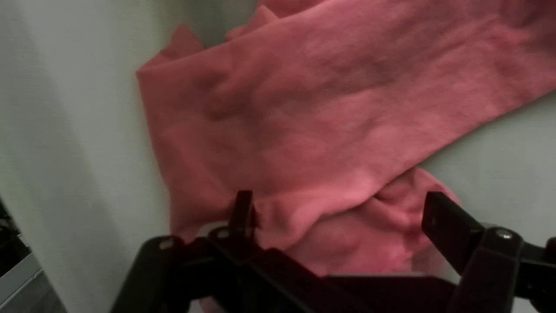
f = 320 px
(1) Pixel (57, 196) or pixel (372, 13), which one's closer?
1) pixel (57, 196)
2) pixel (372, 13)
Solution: 1
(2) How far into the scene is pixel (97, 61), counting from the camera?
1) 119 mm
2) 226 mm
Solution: 1
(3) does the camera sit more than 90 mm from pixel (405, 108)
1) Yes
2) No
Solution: 1
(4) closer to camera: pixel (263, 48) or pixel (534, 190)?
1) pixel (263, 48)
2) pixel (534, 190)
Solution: 1
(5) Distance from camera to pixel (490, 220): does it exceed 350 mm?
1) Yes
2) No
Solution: 2
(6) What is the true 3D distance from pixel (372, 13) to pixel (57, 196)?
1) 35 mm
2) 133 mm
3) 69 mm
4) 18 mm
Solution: 2
